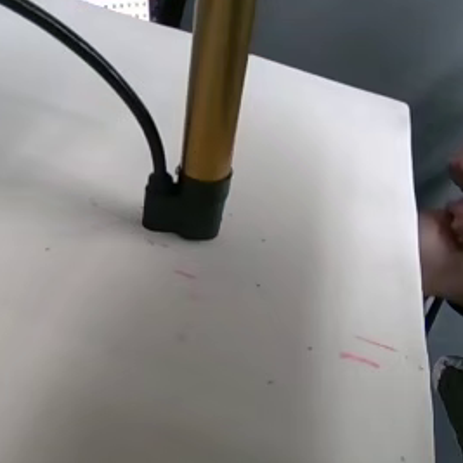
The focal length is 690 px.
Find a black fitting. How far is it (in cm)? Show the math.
Position in the image: (184, 208)
Opposite edges: (146, 201), (222, 210)
Span in pixels = √((222 - 146)² + (210 - 201)²) = 77 px
Actual span ≈ 4.1 cm
Distance = focal length · actual span / span in pixels = 690 · 4.1 / 77 = 36.7 cm
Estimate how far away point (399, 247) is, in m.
0.45
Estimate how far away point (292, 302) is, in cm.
36.5
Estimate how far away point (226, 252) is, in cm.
39.1
